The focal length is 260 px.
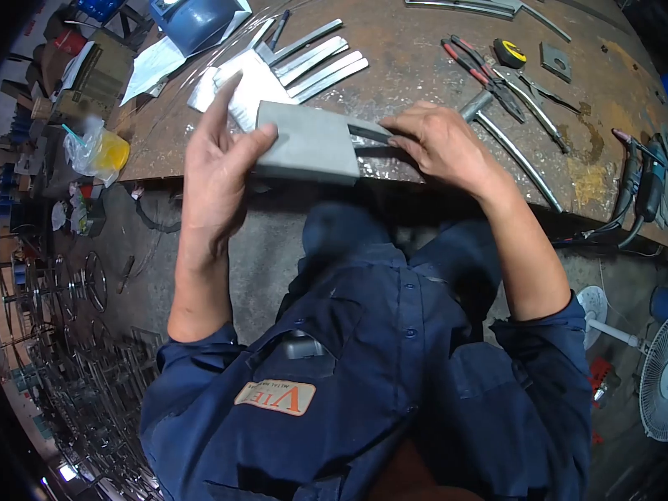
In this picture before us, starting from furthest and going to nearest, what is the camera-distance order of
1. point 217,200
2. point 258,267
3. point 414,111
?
point 258,267 > point 414,111 > point 217,200

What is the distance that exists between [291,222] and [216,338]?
81.5cm

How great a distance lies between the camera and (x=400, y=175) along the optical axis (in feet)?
1.16

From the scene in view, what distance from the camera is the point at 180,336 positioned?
28.4cm

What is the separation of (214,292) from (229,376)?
9.5 cm

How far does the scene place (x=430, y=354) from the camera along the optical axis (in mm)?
234

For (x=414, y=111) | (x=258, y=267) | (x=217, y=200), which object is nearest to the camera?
(x=217, y=200)

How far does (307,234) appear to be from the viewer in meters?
0.64

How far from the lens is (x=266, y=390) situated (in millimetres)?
219

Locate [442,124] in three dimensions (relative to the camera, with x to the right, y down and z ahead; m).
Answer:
(0.104, -0.125, 0.214)

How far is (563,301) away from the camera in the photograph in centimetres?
21.5

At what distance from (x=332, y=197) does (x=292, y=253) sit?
485 mm

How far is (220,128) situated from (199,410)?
259mm

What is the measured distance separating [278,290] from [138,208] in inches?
44.17

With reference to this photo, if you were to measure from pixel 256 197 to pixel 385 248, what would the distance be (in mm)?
740

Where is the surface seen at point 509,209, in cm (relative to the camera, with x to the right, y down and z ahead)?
(18.4, -4.4, 22.3)

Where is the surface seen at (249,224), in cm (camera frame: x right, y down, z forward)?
(-38.5, -11.7, 112.6)

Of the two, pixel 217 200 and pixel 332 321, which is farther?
pixel 332 321

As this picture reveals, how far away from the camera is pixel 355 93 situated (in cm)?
35.8

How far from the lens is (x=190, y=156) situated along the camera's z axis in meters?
0.18

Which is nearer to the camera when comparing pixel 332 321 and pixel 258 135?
pixel 258 135

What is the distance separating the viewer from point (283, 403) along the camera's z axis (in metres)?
0.20
